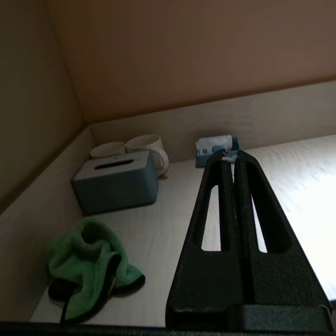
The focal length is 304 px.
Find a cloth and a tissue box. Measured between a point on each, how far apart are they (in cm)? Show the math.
Cloth: pixel (88, 261), depth: about 45.4 cm
Tissue box: pixel (116, 182), depth: about 62.9 cm
Gap across the image: about 11.2 cm
Depth gap = 62.9 - 45.4 = 17.5 cm
Distance = sqrt(gap across the image^2 + depth gap^2) = sqrt(11.2^2 + 17.5^2) = 20.8 cm
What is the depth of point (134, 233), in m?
0.579
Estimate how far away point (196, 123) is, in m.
0.808
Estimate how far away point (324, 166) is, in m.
0.694
